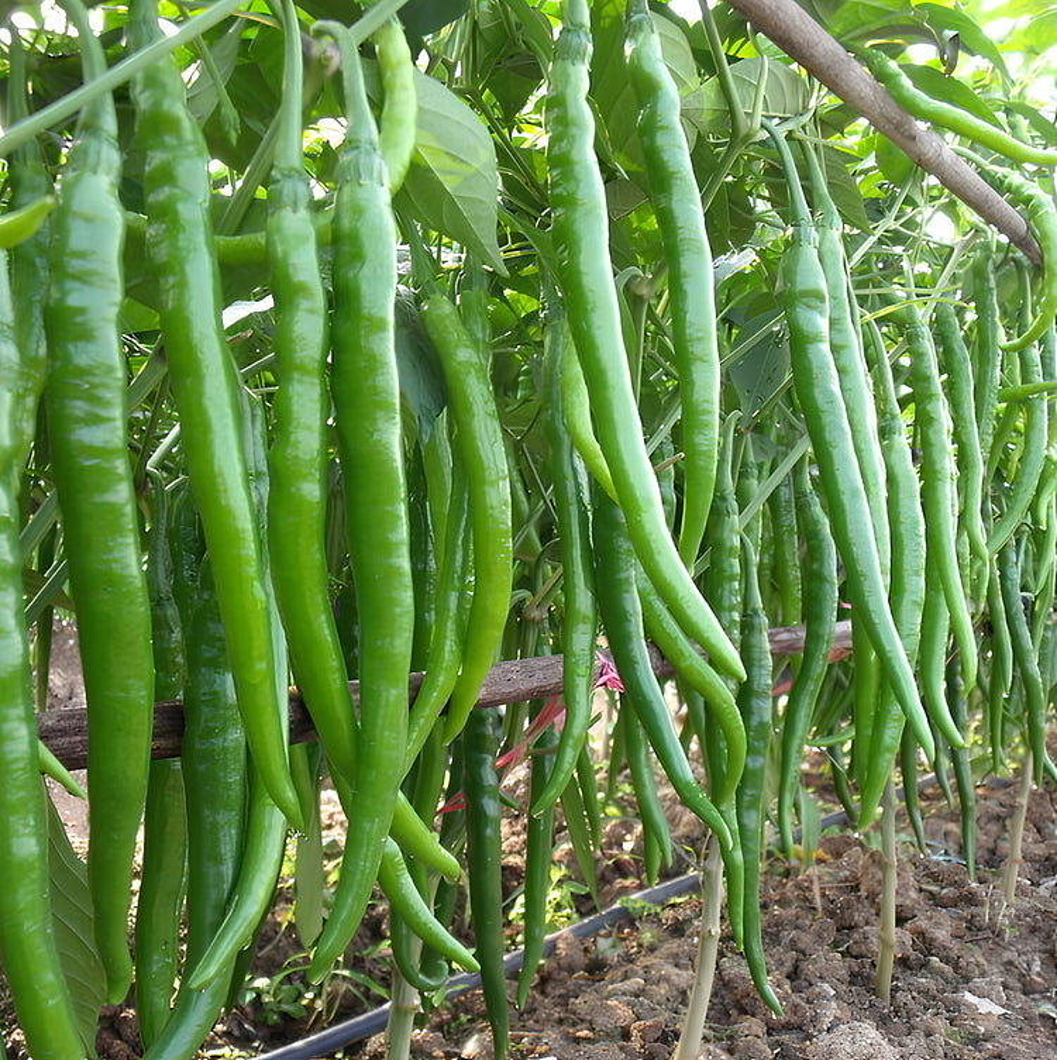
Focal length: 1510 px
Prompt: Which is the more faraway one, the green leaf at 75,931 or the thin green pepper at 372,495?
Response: green leaf

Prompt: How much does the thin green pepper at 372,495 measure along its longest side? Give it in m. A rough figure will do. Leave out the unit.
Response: 0.24

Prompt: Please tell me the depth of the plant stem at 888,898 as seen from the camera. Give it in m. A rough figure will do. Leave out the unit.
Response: 1.12

